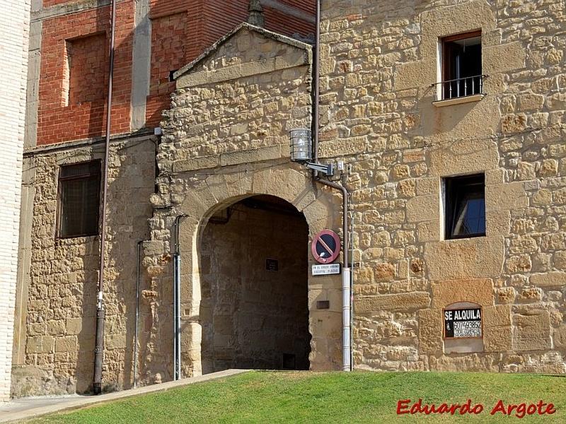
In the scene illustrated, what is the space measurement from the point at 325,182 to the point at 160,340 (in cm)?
406

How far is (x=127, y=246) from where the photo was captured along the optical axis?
2042 cm

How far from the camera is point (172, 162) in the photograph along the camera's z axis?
19.9 meters

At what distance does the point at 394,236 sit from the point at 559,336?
2.98m

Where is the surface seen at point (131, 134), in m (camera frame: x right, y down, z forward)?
(-2.73, -1.40, 20.83)

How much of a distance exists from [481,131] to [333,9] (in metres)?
3.35

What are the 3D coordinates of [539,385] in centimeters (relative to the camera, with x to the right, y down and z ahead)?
(295, 200, 1330)

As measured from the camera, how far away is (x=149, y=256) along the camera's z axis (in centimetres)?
1983

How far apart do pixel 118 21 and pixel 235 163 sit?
424cm

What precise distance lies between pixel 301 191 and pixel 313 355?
262 centimetres

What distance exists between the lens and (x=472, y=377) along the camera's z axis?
13984mm

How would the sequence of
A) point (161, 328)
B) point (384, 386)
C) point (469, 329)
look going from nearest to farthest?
point (384, 386) < point (469, 329) < point (161, 328)

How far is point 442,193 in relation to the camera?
1714 centimetres

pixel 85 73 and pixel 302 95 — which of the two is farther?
pixel 85 73

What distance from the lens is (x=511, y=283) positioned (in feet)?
53.2

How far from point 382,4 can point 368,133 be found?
203 cm

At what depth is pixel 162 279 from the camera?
19.6 m

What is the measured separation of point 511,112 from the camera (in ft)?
54.5

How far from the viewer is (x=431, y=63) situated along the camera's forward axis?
683 inches

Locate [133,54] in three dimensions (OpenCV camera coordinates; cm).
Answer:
(-274, -288, 2117)

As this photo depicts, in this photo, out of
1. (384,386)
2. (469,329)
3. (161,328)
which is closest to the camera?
(384,386)

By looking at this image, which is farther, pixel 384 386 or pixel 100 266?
pixel 100 266

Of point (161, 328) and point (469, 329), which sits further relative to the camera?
point (161, 328)
